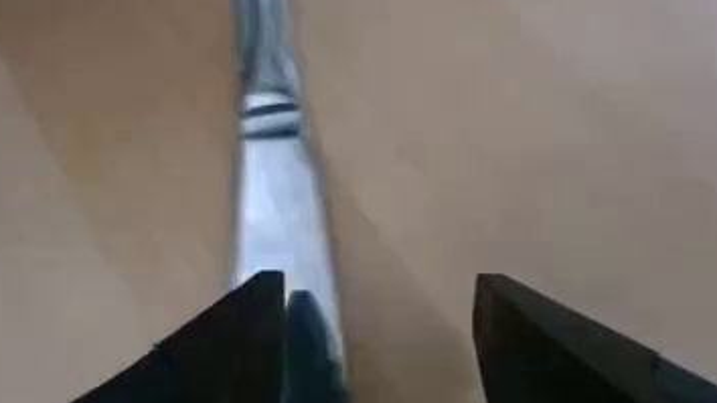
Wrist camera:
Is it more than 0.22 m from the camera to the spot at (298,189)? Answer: nope
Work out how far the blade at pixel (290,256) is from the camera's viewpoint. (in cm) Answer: 12.9 cm
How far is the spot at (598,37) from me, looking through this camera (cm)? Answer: 14.0 cm
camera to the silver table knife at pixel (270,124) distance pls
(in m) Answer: 0.137 m
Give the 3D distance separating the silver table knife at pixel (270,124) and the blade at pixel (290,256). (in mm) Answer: 29 mm
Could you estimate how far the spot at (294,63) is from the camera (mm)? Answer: 141 mm
